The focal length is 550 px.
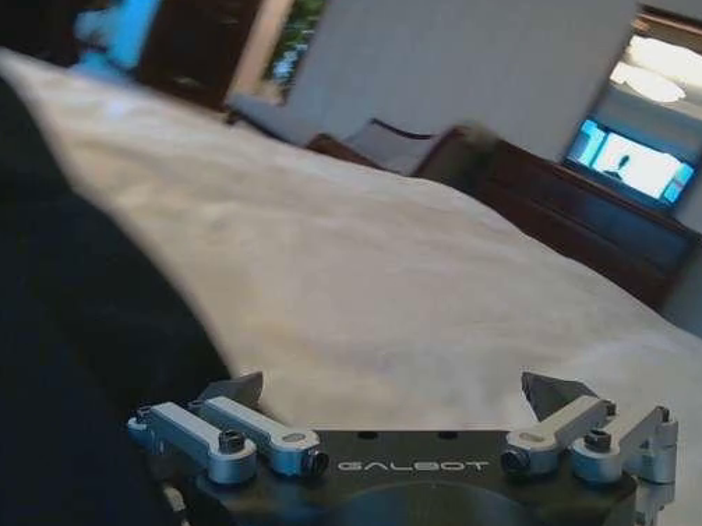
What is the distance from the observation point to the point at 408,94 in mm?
3883

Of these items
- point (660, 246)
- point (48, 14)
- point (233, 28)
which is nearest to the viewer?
point (660, 246)

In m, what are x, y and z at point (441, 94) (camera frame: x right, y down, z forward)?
(0.625, -1.162, 3.729)

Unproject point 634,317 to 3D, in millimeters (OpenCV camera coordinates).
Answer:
(487, 94, 921)

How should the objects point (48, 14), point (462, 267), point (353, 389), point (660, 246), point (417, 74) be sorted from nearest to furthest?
1. point (353, 389)
2. point (462, 267)
3. point (660, 246)
4. point (48, 14)
5. point (417, 74)

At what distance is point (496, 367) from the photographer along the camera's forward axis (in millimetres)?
426

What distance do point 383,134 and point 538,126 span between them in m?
1.066

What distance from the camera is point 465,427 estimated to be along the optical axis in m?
0.331

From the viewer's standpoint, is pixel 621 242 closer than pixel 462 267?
No

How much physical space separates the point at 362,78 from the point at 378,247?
3.798 m

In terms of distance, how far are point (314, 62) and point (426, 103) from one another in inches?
44.22

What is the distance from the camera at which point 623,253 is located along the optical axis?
2.612 m

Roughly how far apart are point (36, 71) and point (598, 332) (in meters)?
0.732

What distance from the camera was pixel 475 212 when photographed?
1237mm

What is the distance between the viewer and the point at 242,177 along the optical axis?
566mm

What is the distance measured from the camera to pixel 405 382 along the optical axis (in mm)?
350

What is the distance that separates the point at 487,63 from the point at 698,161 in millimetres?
1418

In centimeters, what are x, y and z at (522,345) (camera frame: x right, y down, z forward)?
(15.8, 7.6, 49.8)

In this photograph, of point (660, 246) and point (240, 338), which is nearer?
point (240, 338)

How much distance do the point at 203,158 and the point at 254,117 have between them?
128.74 inches

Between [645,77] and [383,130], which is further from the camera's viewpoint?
[383,130]

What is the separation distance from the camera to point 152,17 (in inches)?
169.84

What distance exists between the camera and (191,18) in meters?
4.521
